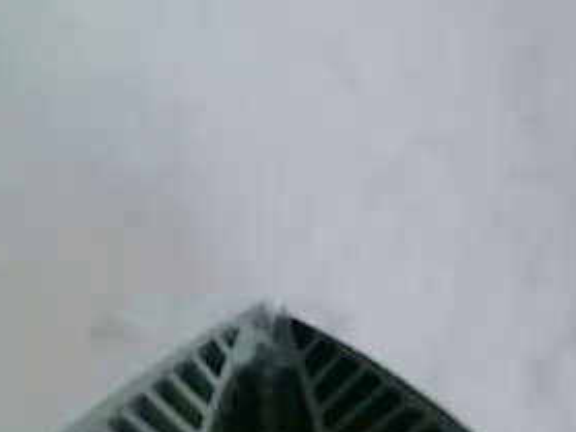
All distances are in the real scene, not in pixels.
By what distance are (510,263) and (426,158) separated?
2.6cm

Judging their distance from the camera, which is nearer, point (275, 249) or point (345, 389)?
point (345, 389)

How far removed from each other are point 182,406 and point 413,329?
0.081 m

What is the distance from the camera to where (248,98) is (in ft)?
0.630

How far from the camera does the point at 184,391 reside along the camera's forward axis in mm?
108

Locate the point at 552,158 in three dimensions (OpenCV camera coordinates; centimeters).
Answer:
(5.3, -1.2, 18.7)

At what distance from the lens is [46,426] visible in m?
0.180

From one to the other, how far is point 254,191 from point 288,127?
15 mm

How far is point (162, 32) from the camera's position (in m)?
0.196

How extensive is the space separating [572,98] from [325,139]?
51 mm

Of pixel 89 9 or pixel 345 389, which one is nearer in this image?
pixel 345 389

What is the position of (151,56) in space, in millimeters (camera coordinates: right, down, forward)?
(-28, -33, 195)

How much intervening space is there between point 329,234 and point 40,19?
0.251 feet

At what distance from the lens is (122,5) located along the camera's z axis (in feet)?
0.647

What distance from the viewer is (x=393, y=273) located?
0.601 ft

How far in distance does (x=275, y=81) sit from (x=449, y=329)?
6.1cm

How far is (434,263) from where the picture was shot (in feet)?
0.602

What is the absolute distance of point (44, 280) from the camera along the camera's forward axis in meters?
0.186

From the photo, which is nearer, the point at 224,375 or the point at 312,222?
the point at 224,375

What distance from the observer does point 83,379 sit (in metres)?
0.181

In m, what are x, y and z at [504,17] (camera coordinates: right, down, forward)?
(0.045, -0.041, 0.194)
